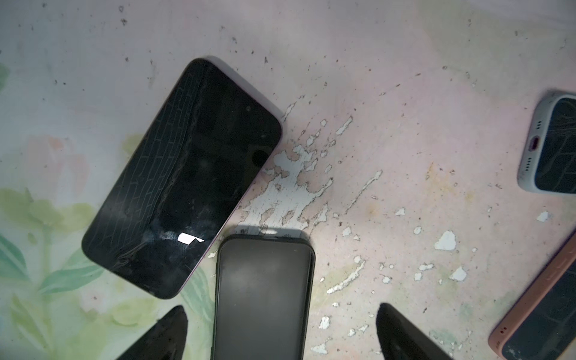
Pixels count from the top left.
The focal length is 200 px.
Judging from the image, the bare phone is about 154 mm long.
The nearer to the camera, of the bare phone and the black phone case, is the bare phone.
The tabletop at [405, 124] appears at a camera distance of 158 mm.
